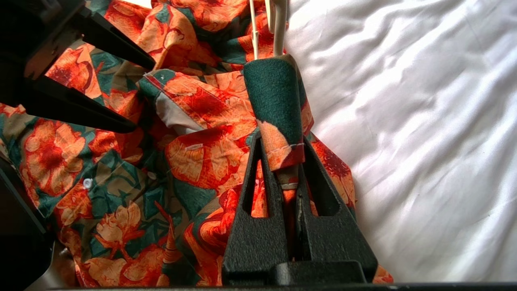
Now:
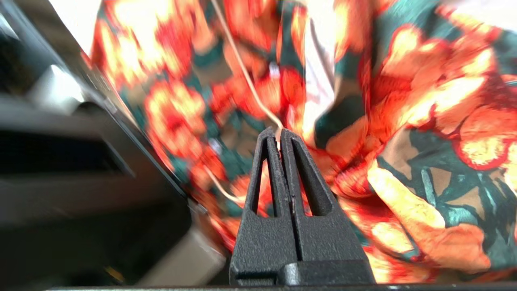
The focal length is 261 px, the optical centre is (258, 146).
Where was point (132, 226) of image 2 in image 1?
out of view
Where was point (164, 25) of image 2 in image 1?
[61, 73]
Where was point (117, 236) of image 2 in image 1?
out of view
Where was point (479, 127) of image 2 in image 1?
hidden
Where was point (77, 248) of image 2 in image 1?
out of view
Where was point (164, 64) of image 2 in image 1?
hidden
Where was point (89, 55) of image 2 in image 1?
out of view
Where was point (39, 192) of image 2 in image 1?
out of view
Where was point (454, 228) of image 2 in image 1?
hidden
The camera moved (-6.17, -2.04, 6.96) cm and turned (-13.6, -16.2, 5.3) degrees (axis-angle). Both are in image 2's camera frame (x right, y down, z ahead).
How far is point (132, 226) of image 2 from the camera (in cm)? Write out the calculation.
Same point in image 1: out of view, so can't triangulate
Depth by eye ≈ 27.1 cm
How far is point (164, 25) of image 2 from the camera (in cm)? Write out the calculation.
Same point in image 1: (61, 73)
Lens distortion: small
Corrected for the turn = (61, 73) rotated by (13.6, 16.2, -5.3) degrees = (140, 33)
Disparity in x = 140 - 164 = -24 px
Pixels from centre = 140 - 258 = -118 px
Depth = (focal length × move right - pixels from centre × move ahead) / disparity = (261 × (-6.17) - (-118) × 6.96) / (-24) = (-1610.37 - (-821.28)) / (-24) = -789.09 / (-24) = 32.9 cm
